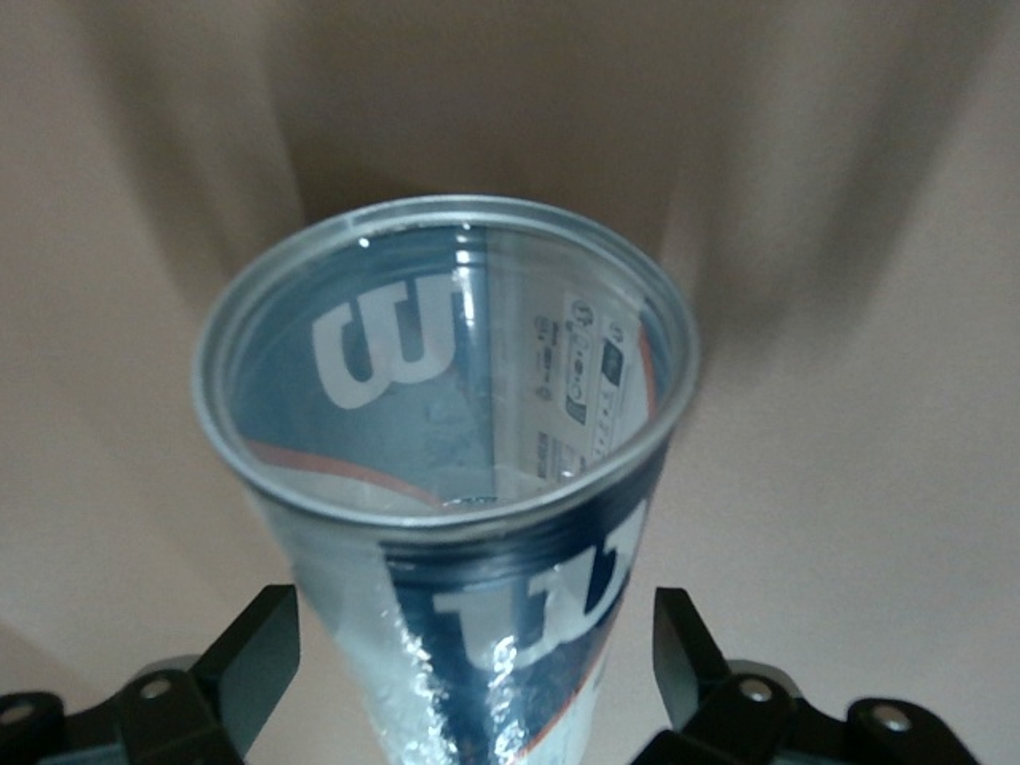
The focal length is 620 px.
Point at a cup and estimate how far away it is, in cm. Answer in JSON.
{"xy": [443, 383], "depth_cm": 14.7}
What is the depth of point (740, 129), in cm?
11.1
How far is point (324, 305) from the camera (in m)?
0.123
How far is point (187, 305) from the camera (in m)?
0.147
